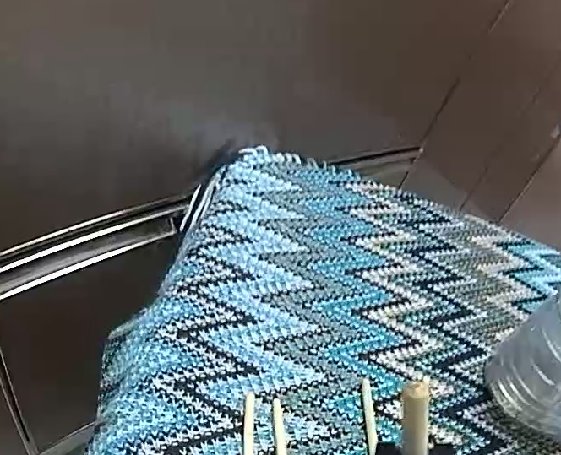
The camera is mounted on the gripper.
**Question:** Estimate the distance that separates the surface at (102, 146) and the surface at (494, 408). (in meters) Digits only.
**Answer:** 0.348

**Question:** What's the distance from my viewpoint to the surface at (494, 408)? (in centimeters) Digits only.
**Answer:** 33.1

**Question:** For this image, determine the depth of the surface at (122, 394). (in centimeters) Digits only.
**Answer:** 28.3

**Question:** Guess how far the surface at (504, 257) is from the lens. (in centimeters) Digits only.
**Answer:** 46.9

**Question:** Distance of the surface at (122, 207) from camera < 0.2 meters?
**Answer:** No

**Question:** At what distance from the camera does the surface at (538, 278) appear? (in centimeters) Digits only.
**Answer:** 46.0

